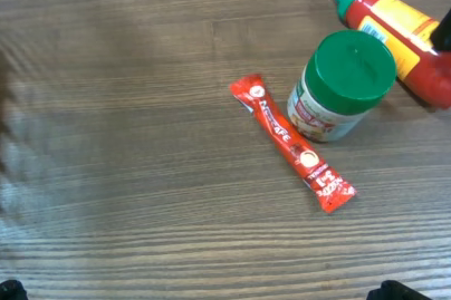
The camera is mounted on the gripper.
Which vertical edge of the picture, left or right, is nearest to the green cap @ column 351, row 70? right
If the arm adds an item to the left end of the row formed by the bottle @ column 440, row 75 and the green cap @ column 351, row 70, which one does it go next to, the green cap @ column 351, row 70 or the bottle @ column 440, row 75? the green cap
